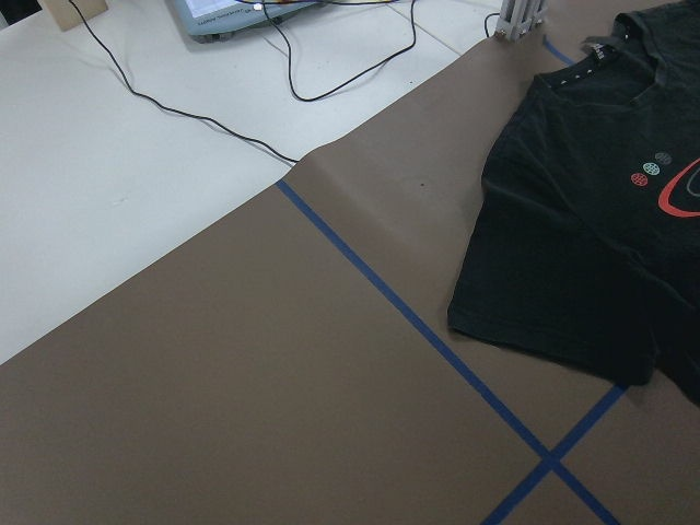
**Question:** Which of the point at (78,481) and the point at (346,144) is at the front, depth-wise?
**Answer:** the point at (78,481)

**Question:** Of the point at (511,202) and the point at (477,404), is the latter farther from the camera?
**Answer:** no

**Question:** Which of the point at (91,306) and the point at (535,30) is at the front, depth-wise?
**Answer:** the point at (91,306)

**Question:** What's the depth to the point at (244,235)?
**Answer:** 55.6 centimetres

